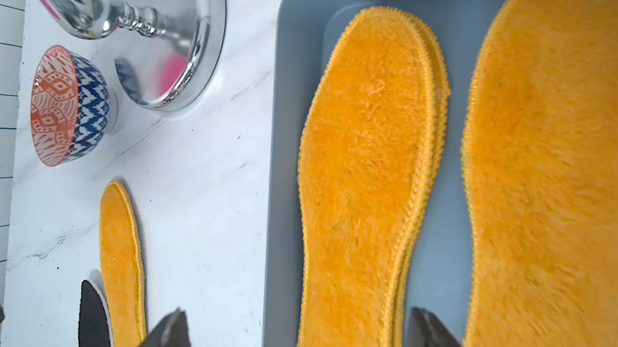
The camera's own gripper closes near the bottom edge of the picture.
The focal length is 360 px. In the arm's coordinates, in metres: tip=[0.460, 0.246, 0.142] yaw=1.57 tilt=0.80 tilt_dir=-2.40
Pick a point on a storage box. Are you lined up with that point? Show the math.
Storage box: pixel (282, 87)
Going straight down, the gripper lands at: (429, 247)
Offset right in the picture: about -0.077 m
Offset up in the picture: about 0.086 m
Picture right, in the arm's axes = (cos(yaw), sin(yaw)) = (cos(1.57), sin(1.57)) = (0.001, 1.000)
Picture up, in the arm's axes = (-sin(yaw), cos(yaw)) = (-1.000, 0.001)
Move = offset right * picture right + offset up * picture up = -0.077 * (0.001, 1.000) + 0.086 * (-1.000, 0.001) = (-0.086, -0.077) m
New position = tip + move = (0.460, 0.246) + (-0.086, -0.077) = (0.374, 0.169) m
Length of the move = sqrt((-0.086)^2 + (-0.077)^2) = 0.115 m
Lined up (within 0.02 m)? 0.115 >= 0.02, so no
